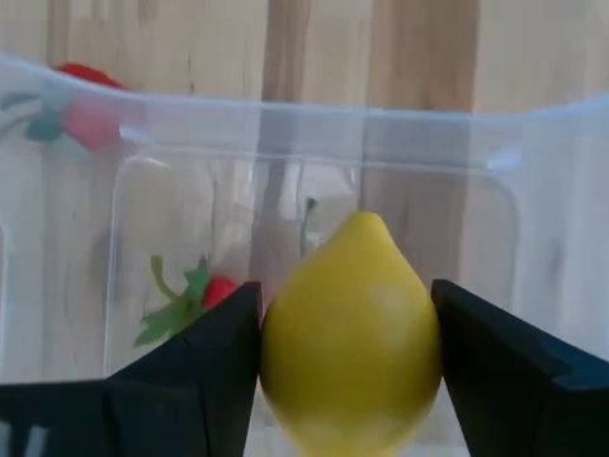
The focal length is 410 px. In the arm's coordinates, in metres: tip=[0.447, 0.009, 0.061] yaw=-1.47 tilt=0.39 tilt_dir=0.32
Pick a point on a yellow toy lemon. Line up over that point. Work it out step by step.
Yellow toy lemon: pixel (350, 328)
Spot straight below the gripper: (353, 299)
Error right in the picture ≈ 0.000 m
Error up in the picture ≈ -0.001 m
Picture right, in the arm's axes = (cos(yaw), sin(yaw)) = (cos(-1.47), sin(-1.47)) = (0.101, -0.995)
Picture up, in the arm's axes = (-sin(yaw), cos(yaw)) = (0.995, 0.101)
Move = error right * picture right + error up * picture up = 0.000 * (0.101, -0.995) + (-0.001) * (0.995, 0.101) = (-0.001, 0.000) m
Goal = tip + move = (0.447, 0.009) + (-0.001, 0.000) = (0.446, 0.009) m
Length of the move = sqrt((-0.001)^2 + 0.000^2) = 0.001 m
Lined up already (within 0.02 m)? 0.001 < 0.02, so yes
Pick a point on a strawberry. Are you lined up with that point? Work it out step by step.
Strawberry: pixel (218, 286)
Spot straight below the gripper: (353, 299)
Error right in the picture ≈ -0.056 m
Error up in the picture ≈ -0.004 m
Picture right, in the arm's axes = (cos(yaw), sin(yaw)) = (cos(-1.47), sin(-1.47)) = (0.101, -0.995)
Picture up, in the arm's axes = (-sin(yaw), cos(yaw)) = (0.995, 0.101)
Move = error right * picture right + error up * picture up = -0.056 * (0.101, -0.995) + (-0.004) * (0.995, 0.101) = (-0.010, 0.055) m
Goal = tip + move = (0.447, 0.009) + (-0.010, 0.055) = (0.437, 0.064) m
Length of the move = sqrt((-0.010)^2 + 0.055^2) = 0.056 m
Lined up (within 0.02 m)? 0.056 >= 0.02, so no
